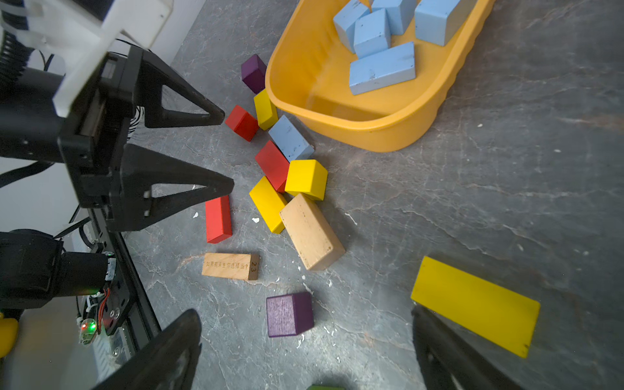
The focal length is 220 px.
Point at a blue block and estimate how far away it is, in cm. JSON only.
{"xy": [386, 68], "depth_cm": 20.6}
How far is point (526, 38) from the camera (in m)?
0.172
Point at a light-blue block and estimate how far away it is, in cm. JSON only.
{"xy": [440, 17], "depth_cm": 17.9}
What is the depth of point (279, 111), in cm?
29.2
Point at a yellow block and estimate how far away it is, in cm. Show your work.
Pixel: (488, 309)
Edge pixels: (466, 327), (486, 281)
Span in pixels = √((486 − 466)² + (327 − 281)²) = 50 px
Physical span ≈ 2.9 cm
Depth = focal length × physical span ÷ span in pixels = 220 × 2.9 ÷ 50 = 12.8 cm
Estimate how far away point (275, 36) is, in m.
0.341
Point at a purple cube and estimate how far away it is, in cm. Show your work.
Pixel: (289, 309)
Edge pixels: (267, 316), (312, 312)
Span in pixels = √((312 − 267)² + (316 − 312)²) = 45 px
Physical span ≈ 3.9 cm
Depth = focal length × physical span ÷ span in pixels = 220 × 3.9 ÷ 45 = 19.1 cm
